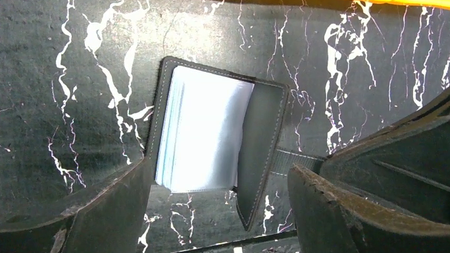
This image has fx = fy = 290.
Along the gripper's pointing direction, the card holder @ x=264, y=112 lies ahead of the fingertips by seventy-nine millimetres.
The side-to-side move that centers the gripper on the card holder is thirty-seven millimetres to the right.
